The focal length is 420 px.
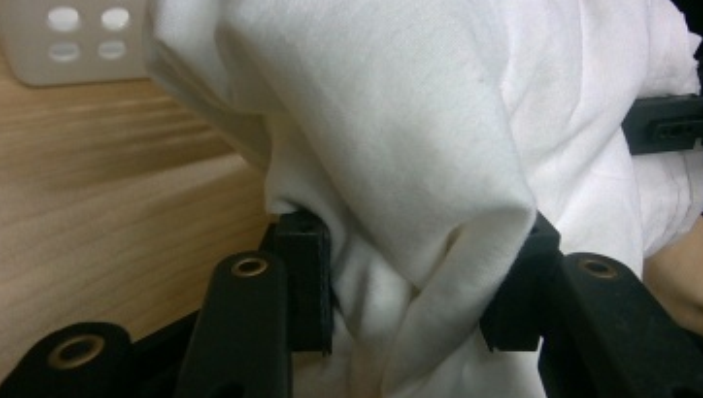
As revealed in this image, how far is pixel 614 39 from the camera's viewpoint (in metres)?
0.126

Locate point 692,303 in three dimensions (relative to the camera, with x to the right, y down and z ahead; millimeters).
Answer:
(275, 84, 334)

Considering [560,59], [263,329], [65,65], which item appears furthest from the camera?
[65,65]

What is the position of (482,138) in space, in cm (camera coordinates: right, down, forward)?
(2.2, -1.0, 7.1)

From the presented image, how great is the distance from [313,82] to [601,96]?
3.42 inches

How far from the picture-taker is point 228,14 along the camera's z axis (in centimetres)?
7.2

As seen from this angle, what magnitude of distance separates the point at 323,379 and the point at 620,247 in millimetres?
99

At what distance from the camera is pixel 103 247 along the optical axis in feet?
0.471

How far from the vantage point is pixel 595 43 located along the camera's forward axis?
121 millimetres

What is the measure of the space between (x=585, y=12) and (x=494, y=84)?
0.080 meters

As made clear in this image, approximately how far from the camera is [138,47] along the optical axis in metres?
0.158

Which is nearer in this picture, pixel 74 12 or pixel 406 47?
pixel 406 47

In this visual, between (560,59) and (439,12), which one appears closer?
(439,12)

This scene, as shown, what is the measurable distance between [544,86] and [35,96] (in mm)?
171

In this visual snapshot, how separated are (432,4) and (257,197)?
0.126 m

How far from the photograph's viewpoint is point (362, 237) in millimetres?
85

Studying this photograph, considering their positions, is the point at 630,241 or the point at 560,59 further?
the point at 630,241

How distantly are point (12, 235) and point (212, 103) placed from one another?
94 mm

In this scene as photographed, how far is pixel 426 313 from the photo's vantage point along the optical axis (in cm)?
7.9

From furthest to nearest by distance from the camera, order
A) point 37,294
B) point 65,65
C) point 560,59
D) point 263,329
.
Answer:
point 65,65 → point 37,294 → point 560,59 → point 263,329

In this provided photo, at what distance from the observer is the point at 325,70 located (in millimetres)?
71

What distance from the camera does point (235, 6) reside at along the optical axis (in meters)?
0.071

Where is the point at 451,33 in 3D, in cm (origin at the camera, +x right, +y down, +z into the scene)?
(1.7, -2.9, 7.2)
